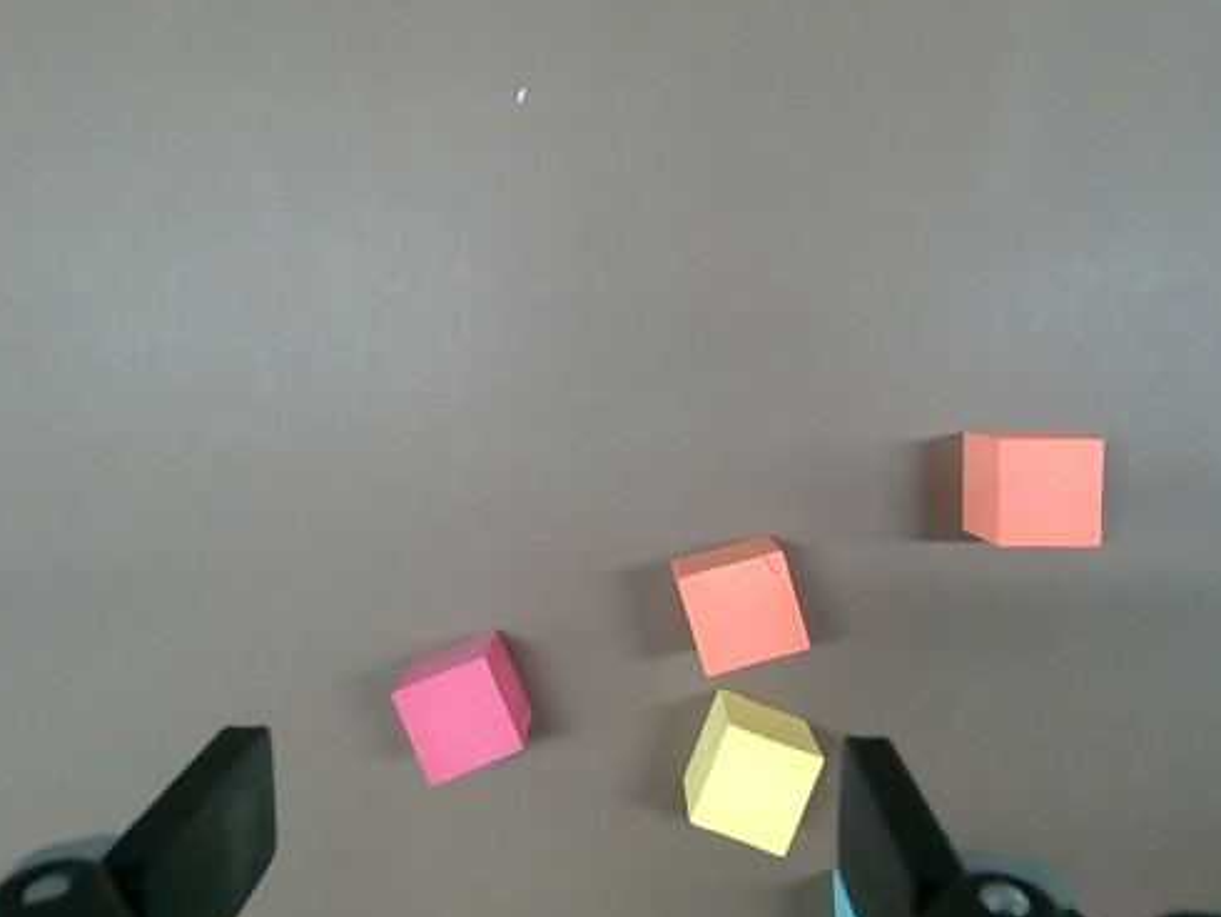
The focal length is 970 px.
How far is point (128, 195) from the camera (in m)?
0.598
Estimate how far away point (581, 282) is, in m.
0.601
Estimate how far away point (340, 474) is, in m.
0.607
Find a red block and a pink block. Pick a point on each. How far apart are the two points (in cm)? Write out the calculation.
Red block: at (1035, 487), depth ≈ 54.5 cm
Pink block: at (464, 703), depth ≈ 55.5 cm
Difference across the image ≈ 34.8 cm
Depth difference = 55.5 - 54.5 = 1.0 cm
Distance = sqrt(difference across the image^2 + depth difference^2) = sqrt(34.8^2 + 1.0^2) = 34.8 cm
